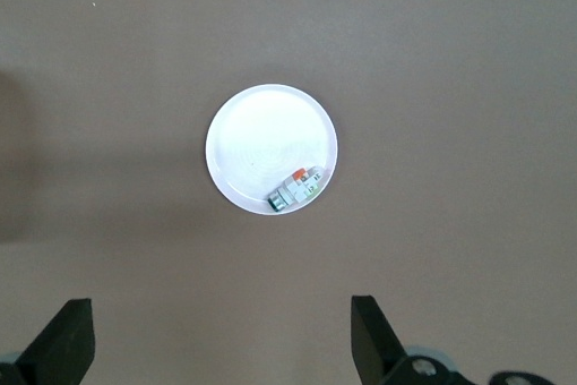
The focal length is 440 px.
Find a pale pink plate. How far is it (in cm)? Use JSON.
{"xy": [255, 150], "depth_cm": 62.6}
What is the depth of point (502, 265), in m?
0.655
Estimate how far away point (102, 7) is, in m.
0.602
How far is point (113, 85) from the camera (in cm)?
61.7
